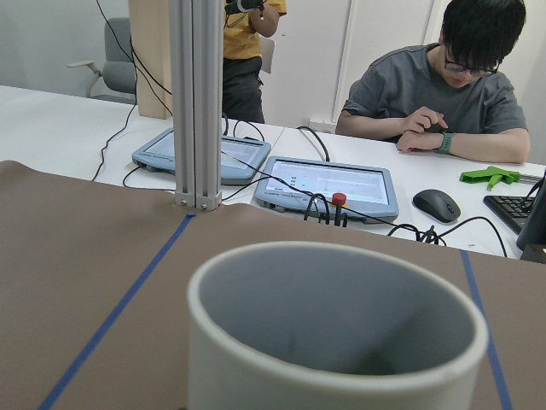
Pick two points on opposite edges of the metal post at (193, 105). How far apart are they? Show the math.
True span ≈ 6.4 cm
Opposite edges: (173, 105), (221, 105)
Span in pixels = 221 − 173 = 48 px
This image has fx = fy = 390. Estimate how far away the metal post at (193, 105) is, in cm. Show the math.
Depth = focal length × true span / span in pixels = 390 × 6.4 / 48 = 52.0 cm
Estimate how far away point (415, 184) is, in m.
0.977
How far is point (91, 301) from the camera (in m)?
0.435
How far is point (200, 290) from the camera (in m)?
0.178
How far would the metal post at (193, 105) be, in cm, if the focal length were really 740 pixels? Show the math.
Depth = focal length × true span / span in pixels = 740 × 6.4 / 48 = 98.7 cm
